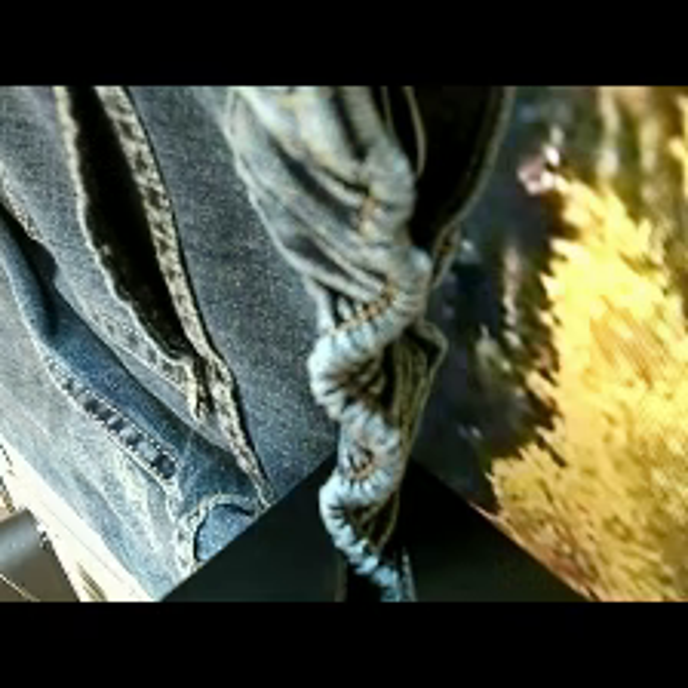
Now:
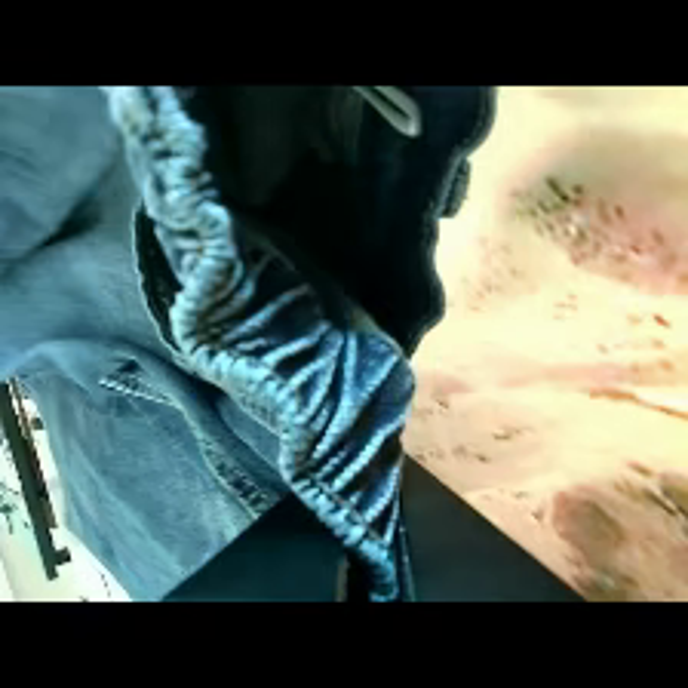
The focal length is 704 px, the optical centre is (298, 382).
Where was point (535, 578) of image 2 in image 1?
on the gripper
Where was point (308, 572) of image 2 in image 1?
on the gripper
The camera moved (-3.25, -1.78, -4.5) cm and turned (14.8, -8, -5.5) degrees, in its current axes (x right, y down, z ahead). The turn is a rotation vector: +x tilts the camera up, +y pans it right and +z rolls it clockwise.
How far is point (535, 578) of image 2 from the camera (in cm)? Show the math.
Same point in image 1: it moves with the camera, so can't triangulate
Depth ~ 10.4 cm
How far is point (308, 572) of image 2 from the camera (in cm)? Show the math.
Same point in image 1: it moves with the camera, so can't triangulate
Depth ~ 10.5 cm
